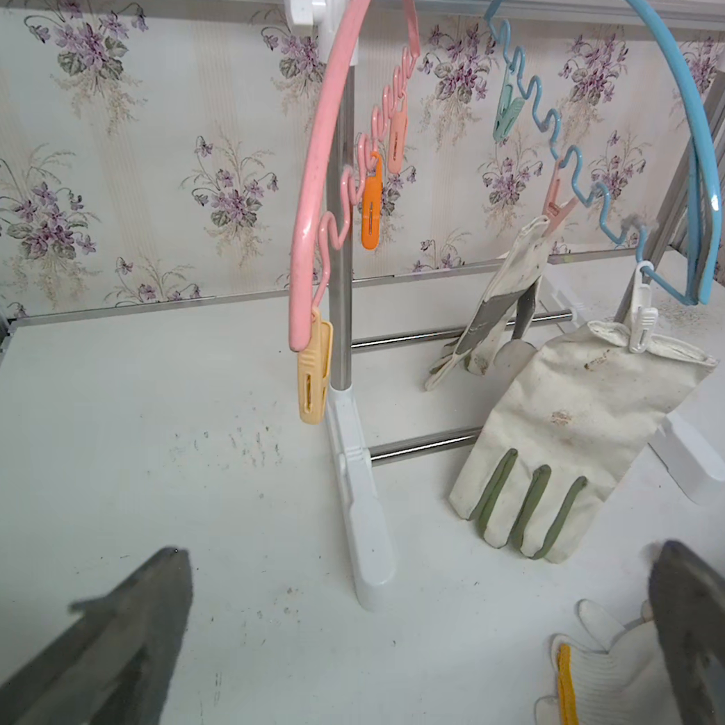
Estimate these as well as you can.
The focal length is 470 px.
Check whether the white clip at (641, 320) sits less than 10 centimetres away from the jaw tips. no
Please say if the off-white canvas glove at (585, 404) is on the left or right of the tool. right
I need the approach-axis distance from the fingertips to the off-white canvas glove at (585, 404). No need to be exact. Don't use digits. twenty-eight centimetres
